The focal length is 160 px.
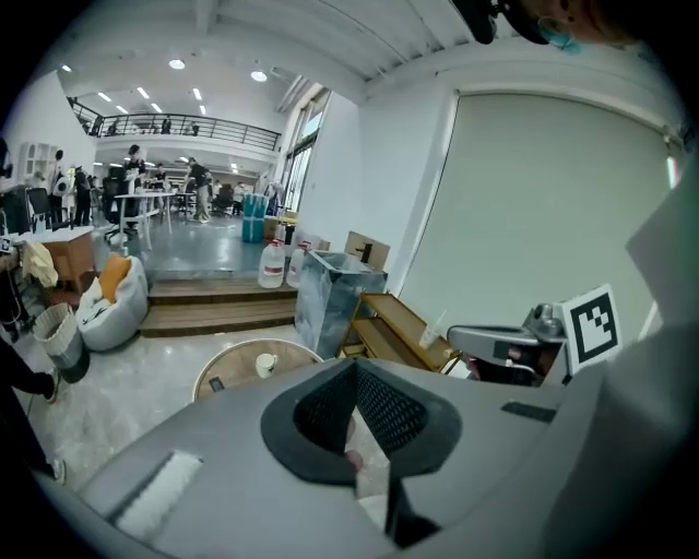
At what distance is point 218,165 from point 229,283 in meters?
6.562

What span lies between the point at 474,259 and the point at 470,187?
1.789ft

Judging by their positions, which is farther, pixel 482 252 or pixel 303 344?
pixel 303 344

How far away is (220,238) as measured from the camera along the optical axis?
8.179ft

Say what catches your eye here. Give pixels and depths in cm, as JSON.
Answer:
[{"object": "table", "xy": [218, 370], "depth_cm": 56.3}]

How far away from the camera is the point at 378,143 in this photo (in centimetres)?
136.0

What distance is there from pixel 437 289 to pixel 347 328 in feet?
2.567

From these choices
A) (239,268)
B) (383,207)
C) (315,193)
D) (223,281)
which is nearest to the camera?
(383,207)

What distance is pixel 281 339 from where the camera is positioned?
4.567 ft

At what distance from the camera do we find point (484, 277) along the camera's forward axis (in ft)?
3.231

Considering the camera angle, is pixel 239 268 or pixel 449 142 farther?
pixel 239 268

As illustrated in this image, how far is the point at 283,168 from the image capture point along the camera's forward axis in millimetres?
4851

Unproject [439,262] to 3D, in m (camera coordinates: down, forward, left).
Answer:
(-0.146, 1.233, -0.697)

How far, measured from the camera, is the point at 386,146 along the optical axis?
50.83 inches

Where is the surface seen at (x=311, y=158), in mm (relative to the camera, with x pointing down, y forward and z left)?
(-2220, 2563, 739)

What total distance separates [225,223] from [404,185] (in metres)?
4.421

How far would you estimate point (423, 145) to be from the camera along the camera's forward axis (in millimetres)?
1011

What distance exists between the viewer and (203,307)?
1.240m
